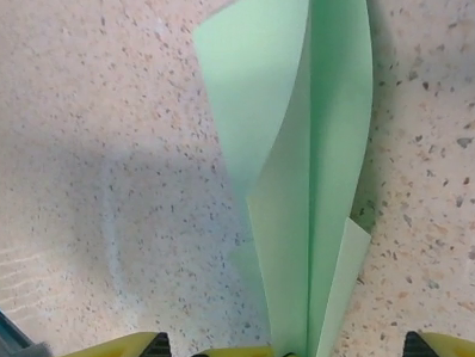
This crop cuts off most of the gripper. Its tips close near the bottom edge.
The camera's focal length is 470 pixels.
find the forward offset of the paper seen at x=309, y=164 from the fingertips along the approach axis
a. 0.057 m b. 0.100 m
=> b
